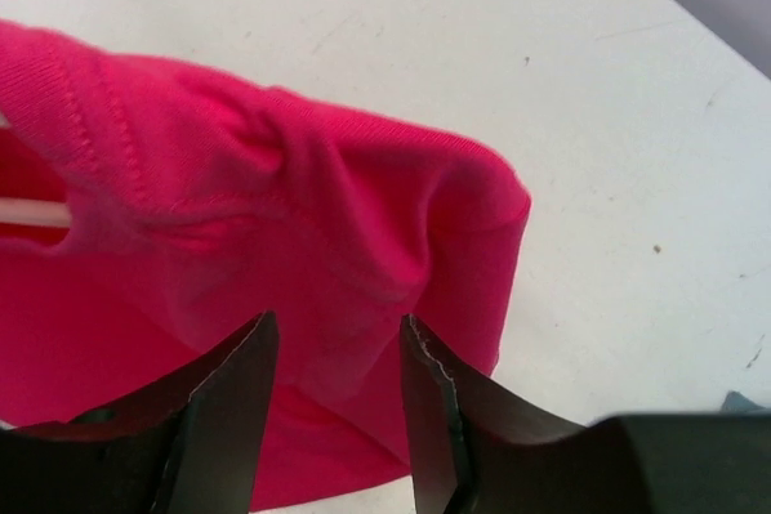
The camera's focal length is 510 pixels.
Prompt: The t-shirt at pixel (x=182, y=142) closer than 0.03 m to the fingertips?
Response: No

